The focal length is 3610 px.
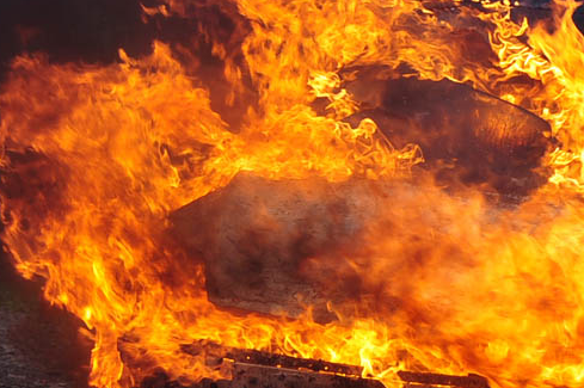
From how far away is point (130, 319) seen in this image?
11466 millimetres

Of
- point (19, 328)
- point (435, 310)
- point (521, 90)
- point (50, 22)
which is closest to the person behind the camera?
point (435, 310)

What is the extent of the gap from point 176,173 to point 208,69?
166 inches

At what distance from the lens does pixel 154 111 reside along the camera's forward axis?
40.3 ft

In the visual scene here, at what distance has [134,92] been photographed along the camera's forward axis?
488 inches

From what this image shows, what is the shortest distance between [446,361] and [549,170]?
133 cm

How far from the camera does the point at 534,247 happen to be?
1056 cm

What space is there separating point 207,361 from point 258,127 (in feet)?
4.34

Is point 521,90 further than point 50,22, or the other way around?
point 50,22

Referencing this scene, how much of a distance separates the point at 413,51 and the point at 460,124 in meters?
0.69

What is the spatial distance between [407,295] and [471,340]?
24 centimetres

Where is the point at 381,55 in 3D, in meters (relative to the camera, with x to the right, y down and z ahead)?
(0.33, -0.50, 13.15)

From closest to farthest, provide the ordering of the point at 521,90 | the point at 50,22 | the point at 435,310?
1. the point at 435,310
2. the point at 521,90
3. the point at 50,22

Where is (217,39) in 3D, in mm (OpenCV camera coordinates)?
(-444, -926, 21777)

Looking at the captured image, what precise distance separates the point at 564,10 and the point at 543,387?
10.3 feet

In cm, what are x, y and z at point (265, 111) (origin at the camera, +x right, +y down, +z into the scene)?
(-9, -28, 1244)

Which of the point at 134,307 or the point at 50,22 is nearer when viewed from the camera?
the point at 134,307

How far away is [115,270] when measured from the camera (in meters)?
11.5

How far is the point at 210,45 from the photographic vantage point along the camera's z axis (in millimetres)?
21653

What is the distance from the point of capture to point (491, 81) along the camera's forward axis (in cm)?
1260

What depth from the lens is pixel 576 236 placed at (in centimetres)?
1061

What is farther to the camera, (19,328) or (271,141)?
(19,328)

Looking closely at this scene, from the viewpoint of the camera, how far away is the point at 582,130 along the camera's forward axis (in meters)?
12.1
